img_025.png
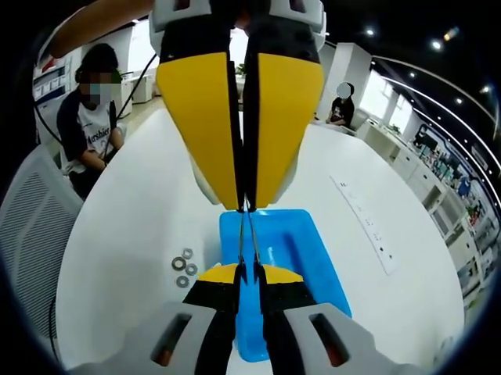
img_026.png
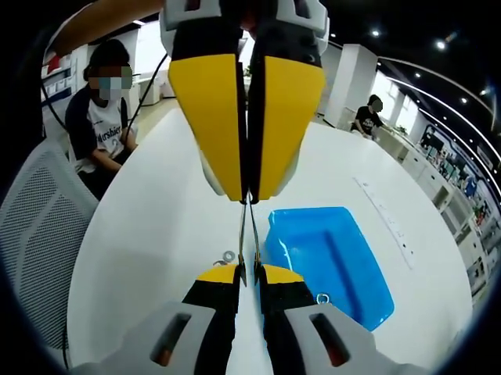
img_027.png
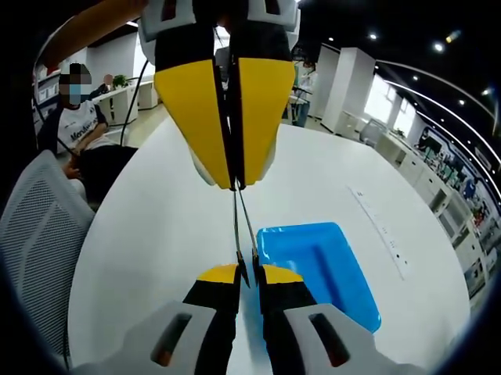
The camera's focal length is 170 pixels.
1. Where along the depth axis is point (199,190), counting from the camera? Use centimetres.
29.6
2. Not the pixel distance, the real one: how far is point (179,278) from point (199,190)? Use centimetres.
16.8
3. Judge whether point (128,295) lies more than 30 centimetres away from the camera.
nope
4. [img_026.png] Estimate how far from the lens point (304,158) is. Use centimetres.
40.9
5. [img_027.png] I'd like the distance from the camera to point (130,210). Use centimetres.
22.5
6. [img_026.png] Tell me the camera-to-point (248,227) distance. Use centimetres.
22.8
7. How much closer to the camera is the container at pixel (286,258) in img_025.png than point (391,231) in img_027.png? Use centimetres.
7.3
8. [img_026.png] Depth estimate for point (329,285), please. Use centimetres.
17.1
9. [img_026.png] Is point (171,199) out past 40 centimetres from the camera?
nope
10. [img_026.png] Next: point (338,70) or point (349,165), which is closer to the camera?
point (349,165)
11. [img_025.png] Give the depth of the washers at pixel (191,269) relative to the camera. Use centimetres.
18.2
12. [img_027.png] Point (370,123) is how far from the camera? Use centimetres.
219.1
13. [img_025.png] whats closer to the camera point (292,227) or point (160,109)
point (292,227)
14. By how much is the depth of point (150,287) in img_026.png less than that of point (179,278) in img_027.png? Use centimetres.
3.4
